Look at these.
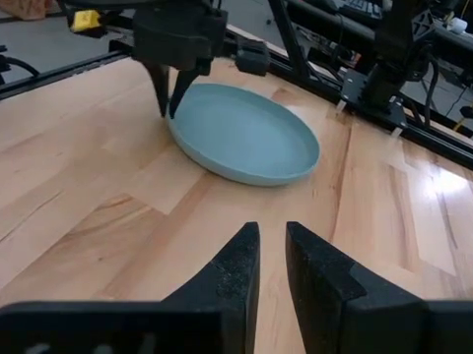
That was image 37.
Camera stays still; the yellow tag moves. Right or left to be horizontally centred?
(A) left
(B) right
(B)
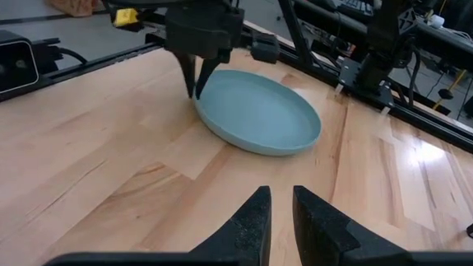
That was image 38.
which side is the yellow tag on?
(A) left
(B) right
(A)
